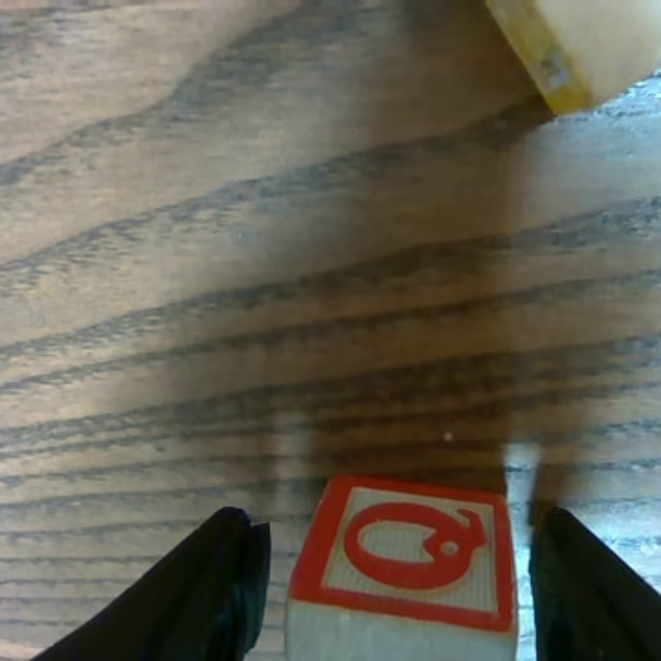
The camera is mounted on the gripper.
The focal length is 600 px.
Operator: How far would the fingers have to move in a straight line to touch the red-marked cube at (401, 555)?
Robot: About 0.016 m.
